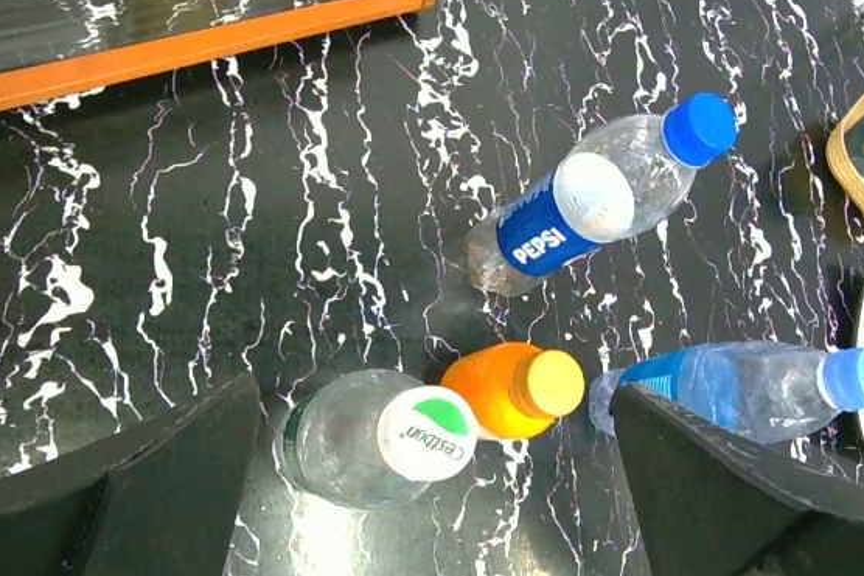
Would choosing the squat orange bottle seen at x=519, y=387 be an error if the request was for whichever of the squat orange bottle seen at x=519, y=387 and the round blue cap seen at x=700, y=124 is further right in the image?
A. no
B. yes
B
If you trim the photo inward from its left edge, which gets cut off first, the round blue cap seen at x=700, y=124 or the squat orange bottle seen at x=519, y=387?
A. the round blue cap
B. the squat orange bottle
B
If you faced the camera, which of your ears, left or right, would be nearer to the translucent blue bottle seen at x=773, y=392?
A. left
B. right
A
